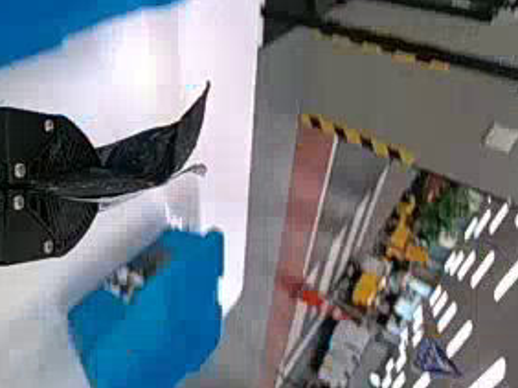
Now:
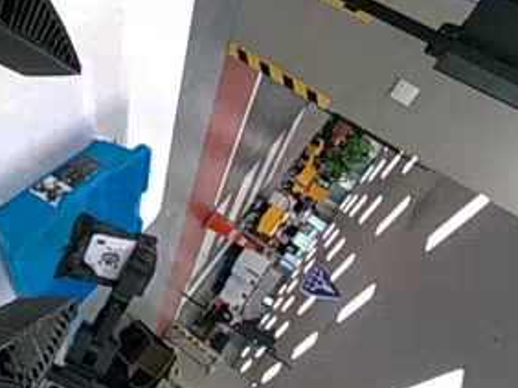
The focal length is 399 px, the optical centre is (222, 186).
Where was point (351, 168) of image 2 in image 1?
[451, 224]
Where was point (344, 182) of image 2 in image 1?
[445, 240]
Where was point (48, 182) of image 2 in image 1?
[121, 274]
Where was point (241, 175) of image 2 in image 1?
[328, 242]
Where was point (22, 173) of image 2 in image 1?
[96, 270]
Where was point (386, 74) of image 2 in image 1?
[476, 122]
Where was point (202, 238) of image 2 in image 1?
[293, 311]
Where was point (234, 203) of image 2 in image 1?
[323, 272]
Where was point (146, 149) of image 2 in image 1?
[217, 235]
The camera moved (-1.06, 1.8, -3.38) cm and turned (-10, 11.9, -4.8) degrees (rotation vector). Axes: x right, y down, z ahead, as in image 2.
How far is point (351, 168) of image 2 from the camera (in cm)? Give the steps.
Match in image 1: (451, 224)
Lens distortion: small
Corrected for the turn = (451, 224) rotated by (10, -11.9, 4.8) degrees = (350, 168)
Shift in x = 350 - 351 = -1 px, too small to triangulate
Depth ≈ 1171.3 cm
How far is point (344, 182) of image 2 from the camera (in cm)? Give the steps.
Match in image 1: (445, 240)
Lens distortion: small
Corrected for the turn = (445, 240) rotated by (10, -11.9, 4.8) degrees = (343, 182)
Shift in x = 343 - 344 = -1 px, too small to triangulate
Depth ≈ 1183.6 cm
